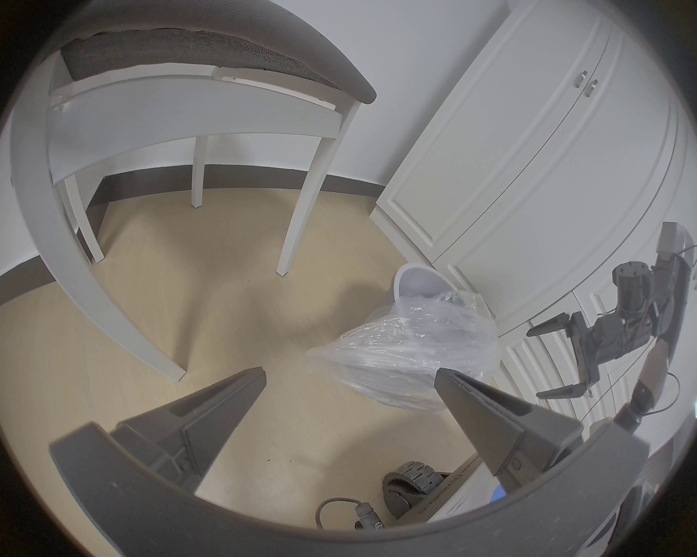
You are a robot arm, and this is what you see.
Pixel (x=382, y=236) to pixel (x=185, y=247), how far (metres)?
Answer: It comes to 0.770 m.
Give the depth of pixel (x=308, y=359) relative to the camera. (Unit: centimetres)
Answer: Approximately 38.0 cm.
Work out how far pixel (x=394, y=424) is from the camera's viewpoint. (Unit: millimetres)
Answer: Roughly 363 mm.
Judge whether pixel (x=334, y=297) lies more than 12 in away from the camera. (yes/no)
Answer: yes
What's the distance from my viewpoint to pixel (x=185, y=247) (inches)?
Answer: It's roughly 15.0 in from the lens.
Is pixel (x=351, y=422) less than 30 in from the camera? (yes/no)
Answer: yes
